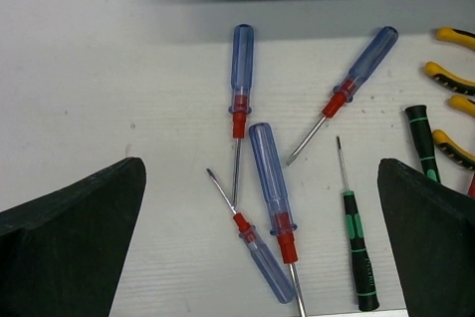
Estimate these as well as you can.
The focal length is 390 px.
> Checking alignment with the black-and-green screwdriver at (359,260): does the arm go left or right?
Aligning the TCP with the black-and-green screwdriver at (359,260) requires a shift to the right.
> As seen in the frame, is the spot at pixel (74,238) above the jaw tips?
No.
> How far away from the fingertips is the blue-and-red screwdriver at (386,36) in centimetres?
The blue-and-red screwdriver at (386,36) sits 24.9 cm from the gripper's fingertips.
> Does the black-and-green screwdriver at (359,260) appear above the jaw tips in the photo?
No.
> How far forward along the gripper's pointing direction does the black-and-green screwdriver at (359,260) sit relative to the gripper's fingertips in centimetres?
The forward distance from the fingertips along the gripper's axis to the black-and-green screwdriver at (359,260) is 3.4 cm.
